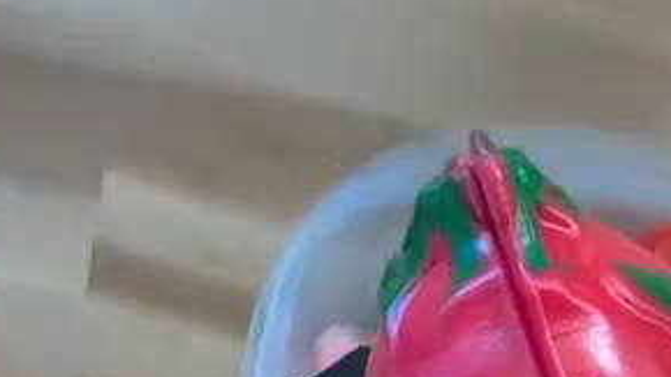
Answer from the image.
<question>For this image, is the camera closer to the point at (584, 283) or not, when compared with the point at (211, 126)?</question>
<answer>Yes</answer>
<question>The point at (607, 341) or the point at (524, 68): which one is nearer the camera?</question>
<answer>The point at (607, 341)</answer>
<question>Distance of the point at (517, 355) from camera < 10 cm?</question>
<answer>Yes</answer>
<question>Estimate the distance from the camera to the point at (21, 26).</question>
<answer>27.1 cm</answer>
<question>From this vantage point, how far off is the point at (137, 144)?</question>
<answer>27.0 cm</answer>
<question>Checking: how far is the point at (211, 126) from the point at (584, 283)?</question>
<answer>20.3 cm</answer>
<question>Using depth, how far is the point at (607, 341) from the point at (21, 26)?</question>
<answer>24.6 cm</answer>
